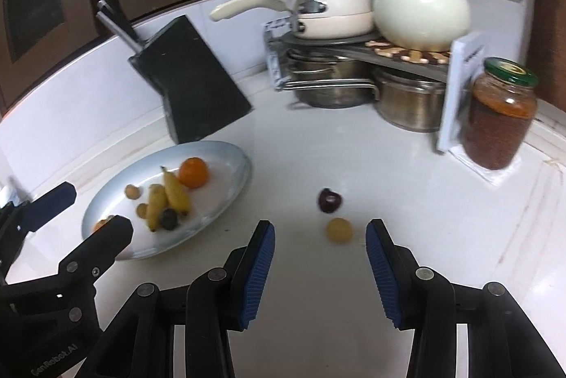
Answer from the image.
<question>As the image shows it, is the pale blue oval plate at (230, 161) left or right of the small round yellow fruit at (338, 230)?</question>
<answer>left</answer>
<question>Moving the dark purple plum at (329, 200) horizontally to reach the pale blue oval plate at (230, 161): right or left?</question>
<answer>left</answer>
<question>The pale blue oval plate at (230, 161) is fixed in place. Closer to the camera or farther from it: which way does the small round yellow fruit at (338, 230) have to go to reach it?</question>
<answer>farther</answer>
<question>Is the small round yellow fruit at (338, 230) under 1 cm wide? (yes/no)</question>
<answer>no</answer>
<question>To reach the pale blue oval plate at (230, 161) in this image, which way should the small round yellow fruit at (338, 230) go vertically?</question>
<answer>up</answer>
